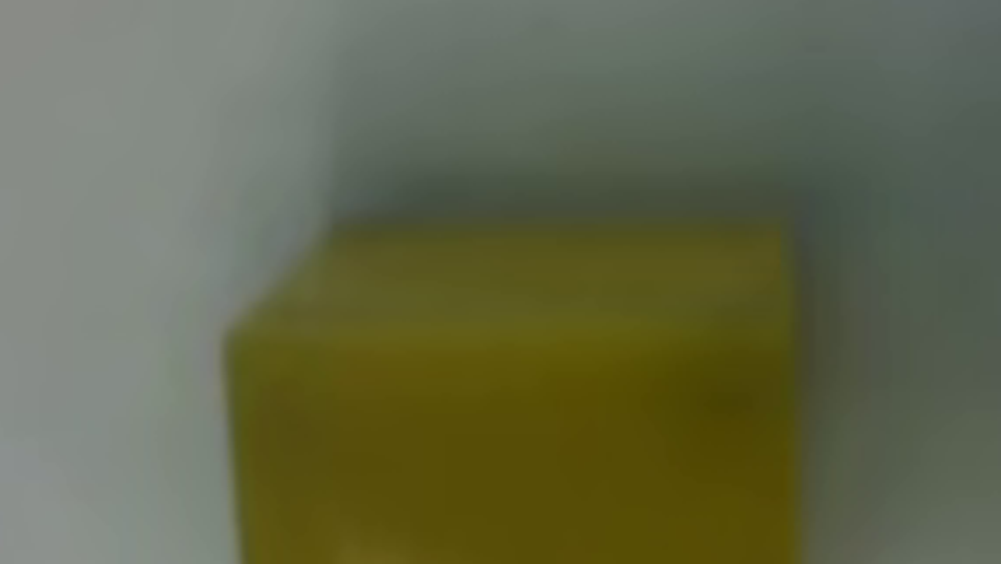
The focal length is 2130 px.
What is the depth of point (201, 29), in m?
0.17
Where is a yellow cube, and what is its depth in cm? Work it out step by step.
Position in the image: (526, 548)
Edges: (242, 545), (799, 536)
Apparent span = √((799 - 242)² + (545 - 536)²) = 557 px
Actual span ≈ 3.8 cm
Depth = focal length · actual span / apparent span = 2130 · 3.8 / 557 = 14.5 cm
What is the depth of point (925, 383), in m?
0.17
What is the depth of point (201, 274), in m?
0.17
